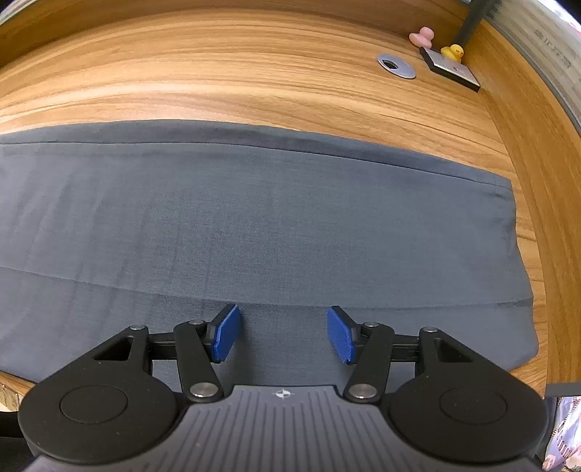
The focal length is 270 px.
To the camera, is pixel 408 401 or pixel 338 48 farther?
pixel 338 48

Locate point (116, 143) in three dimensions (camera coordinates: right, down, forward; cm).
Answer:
(-15.1, -9.5, 19.5)

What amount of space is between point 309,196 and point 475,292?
0.157 meters

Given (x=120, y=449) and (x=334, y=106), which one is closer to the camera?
(x=120, y=449)

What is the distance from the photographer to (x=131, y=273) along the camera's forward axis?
163 millimetres

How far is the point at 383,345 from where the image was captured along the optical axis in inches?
3.18

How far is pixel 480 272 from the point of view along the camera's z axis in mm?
189

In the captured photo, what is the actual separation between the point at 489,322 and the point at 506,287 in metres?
0.043

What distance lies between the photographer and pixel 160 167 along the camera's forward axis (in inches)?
7.51

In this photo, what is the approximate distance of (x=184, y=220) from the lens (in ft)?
0.586

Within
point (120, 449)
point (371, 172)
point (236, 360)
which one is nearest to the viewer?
point (120, 449)

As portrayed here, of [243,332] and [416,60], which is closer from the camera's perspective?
[243,332]

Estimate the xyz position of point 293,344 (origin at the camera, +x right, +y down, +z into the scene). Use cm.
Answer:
(0.5, 5.7, 15.9)

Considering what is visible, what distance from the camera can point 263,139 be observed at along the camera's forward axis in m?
0.204

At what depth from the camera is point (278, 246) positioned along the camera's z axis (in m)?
0.179

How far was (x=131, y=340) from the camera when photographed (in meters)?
0.080

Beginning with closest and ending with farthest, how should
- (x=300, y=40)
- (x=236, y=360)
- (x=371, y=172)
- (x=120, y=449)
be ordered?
(x=120, y=449) → (x=236, y=360) → (x=371, y=172) → (x=300, y=40)

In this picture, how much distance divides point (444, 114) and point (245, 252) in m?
0.289

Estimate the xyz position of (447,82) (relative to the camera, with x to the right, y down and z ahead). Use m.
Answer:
(0.243, -0.251, 0.296)

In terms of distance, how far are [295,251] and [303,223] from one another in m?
0.022

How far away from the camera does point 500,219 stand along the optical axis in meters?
0.208

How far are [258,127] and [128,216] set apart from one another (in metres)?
0.122

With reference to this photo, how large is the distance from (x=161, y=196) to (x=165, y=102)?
115 millimetres
